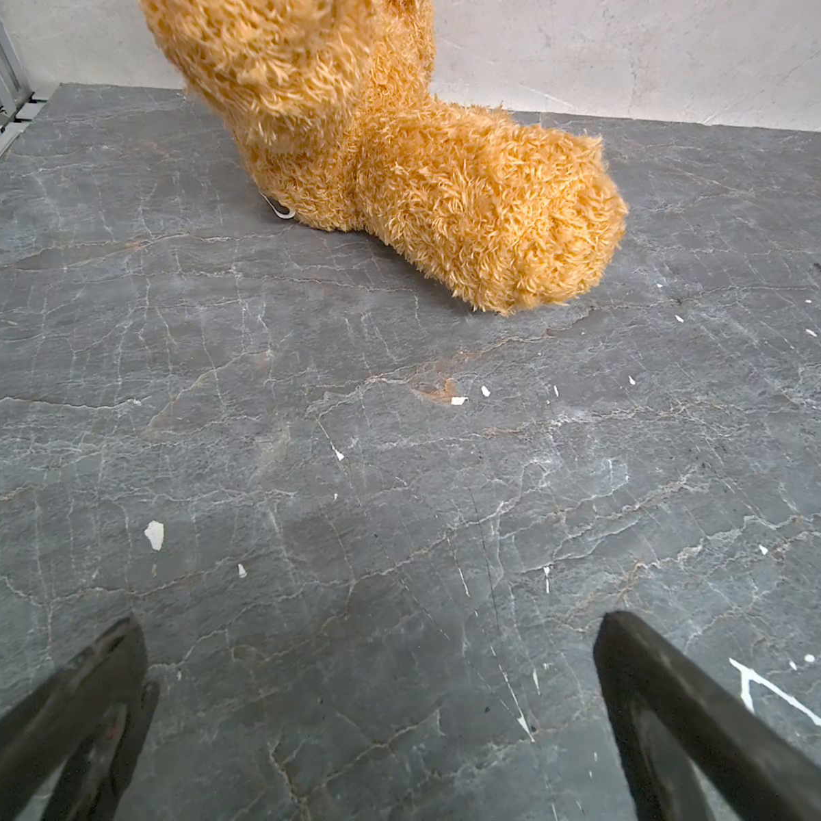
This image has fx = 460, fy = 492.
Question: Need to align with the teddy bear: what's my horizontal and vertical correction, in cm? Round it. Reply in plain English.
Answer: Translate 4 cm to the right and 7 cm up.

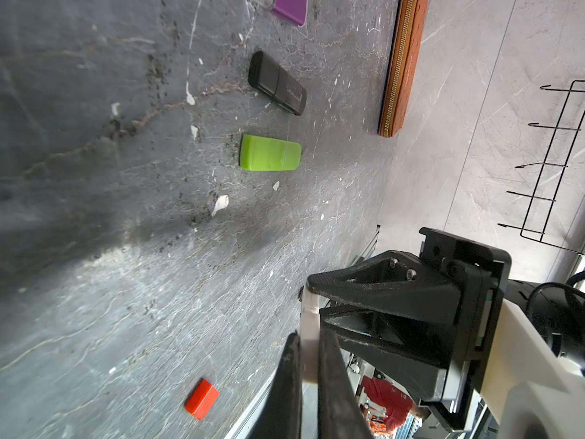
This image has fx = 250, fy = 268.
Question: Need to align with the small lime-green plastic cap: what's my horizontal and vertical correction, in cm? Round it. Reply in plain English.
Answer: Translate 3 cm to the left and 5 cm up.

